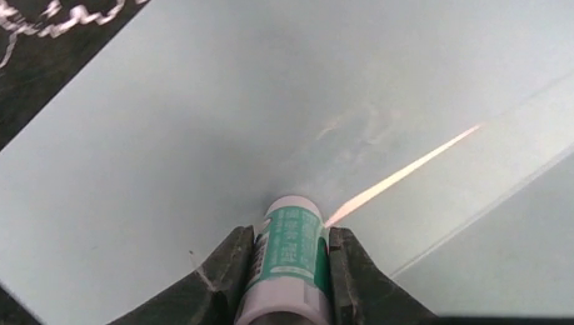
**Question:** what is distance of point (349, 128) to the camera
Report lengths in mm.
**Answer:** 159 mm

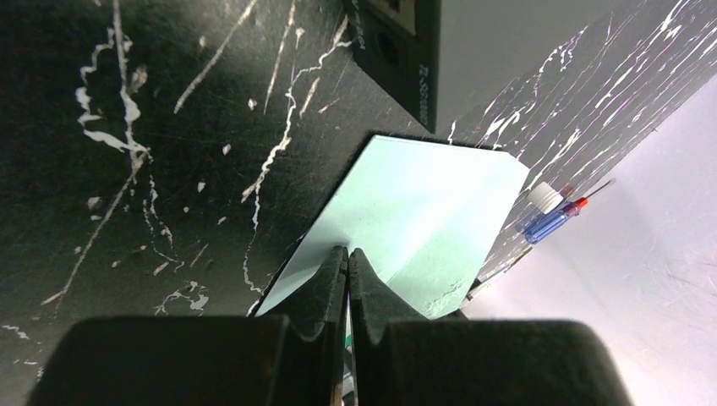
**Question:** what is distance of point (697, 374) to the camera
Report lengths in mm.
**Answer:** 592 mm

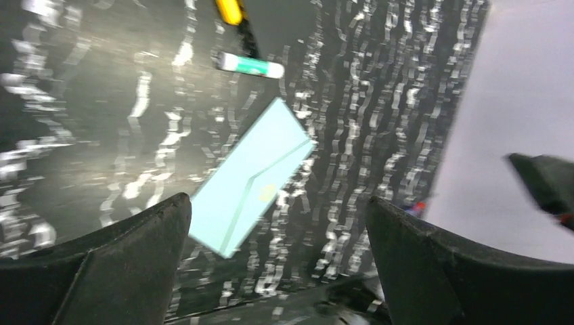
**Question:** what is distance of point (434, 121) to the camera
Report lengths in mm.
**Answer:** 701 mm

